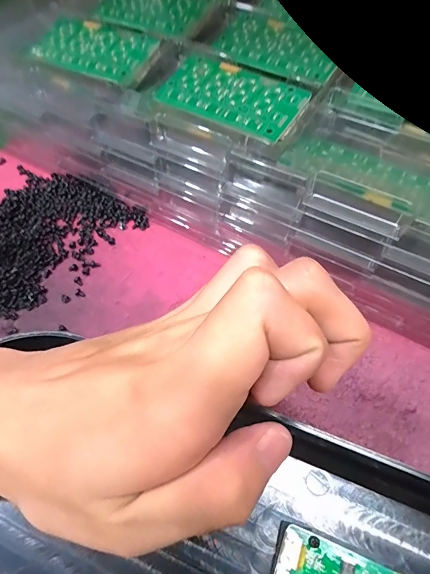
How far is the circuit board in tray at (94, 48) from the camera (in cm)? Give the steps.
Edges: (43, 35), (149, 65)
Real span ≈ 8.0 cm
Apparent span = √((149 − 43)² + (65 − 35)²) = 110 px
Focal length ≈ 380 px
Distance = focal length × real span ÷ apparent span = 380 × 8.0 ÷ 110 = 27.6 cm
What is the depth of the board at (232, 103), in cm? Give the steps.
Edges: (169, 76), (294, 119)
Real span ≈ 8.5 cm
Apparent span = √((294 − 169)² + (119 − 76)²) = 132 px
Distance = focal length × real span ÷ apparent span = 380 × 8.5 ÷ 132 = 24.5 cm
